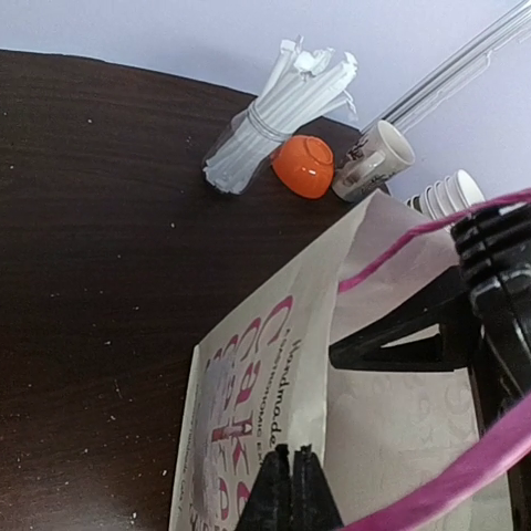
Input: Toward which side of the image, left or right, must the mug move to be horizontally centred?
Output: left
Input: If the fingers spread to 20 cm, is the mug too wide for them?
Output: no
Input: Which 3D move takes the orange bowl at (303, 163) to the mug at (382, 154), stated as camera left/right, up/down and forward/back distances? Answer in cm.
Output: right by 12.2 cm, up by 1.6 cm, back by 0.9 cm
